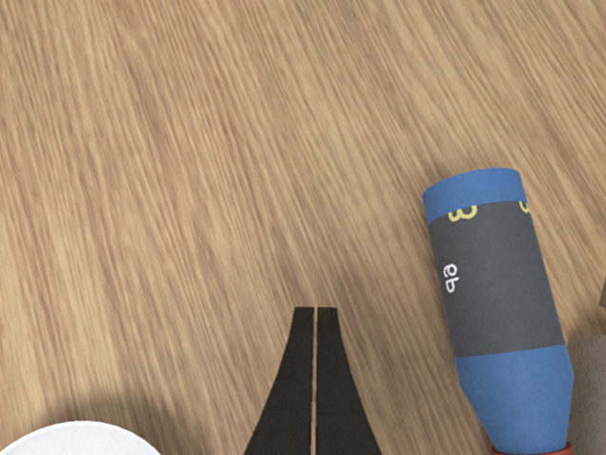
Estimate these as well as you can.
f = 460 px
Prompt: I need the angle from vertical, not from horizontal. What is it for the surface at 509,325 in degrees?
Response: 74°

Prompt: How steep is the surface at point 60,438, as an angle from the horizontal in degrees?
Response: 57°

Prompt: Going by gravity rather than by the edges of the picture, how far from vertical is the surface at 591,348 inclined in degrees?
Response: 0°

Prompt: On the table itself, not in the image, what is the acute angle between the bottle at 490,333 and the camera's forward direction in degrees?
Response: 5°

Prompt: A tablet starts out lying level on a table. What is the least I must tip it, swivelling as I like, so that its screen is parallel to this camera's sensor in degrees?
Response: 16°

